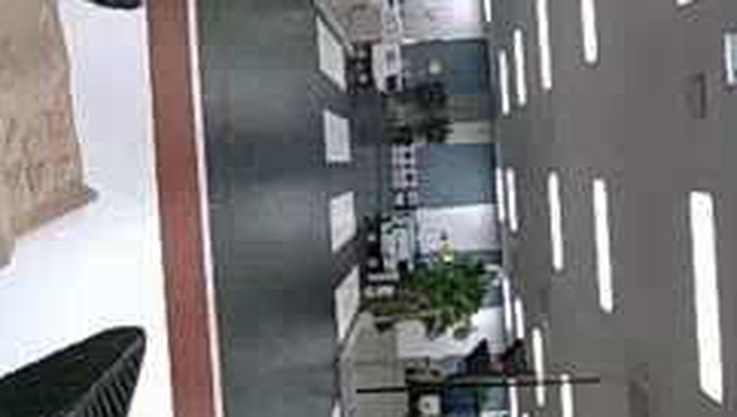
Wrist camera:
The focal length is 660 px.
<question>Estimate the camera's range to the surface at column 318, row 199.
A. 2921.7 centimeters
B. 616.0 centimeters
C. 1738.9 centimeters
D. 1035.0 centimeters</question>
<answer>B. 616.0 centimeters</answer>
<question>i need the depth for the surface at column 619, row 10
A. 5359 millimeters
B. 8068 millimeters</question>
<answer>A. 5359 millimeters</answer>
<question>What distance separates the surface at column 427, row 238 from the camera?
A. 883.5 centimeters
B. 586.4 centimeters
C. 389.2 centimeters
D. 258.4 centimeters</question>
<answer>A. 883.5 centimeters</answer>
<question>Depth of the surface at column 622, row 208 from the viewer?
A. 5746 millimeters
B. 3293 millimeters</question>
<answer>A. 5746 millimeters</answer>
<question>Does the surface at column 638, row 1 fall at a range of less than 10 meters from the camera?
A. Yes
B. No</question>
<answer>A. Yes</answer>
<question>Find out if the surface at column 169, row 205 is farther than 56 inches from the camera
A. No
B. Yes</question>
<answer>B. Yes</answer>
